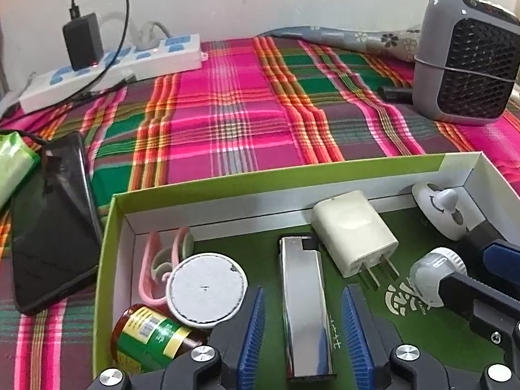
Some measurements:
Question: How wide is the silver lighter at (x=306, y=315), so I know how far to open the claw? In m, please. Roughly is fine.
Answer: around 0.02 m

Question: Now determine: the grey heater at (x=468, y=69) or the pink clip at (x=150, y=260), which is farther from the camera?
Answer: the grey heater

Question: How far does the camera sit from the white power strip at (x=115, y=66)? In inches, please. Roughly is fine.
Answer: around 11 in

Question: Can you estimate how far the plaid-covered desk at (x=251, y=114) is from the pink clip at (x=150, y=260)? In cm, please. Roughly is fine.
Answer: around 15 cm

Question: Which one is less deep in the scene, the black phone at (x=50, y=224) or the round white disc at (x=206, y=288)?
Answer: the round white disc

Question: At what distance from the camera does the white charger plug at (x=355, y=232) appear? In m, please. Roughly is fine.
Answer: around 0.16 m

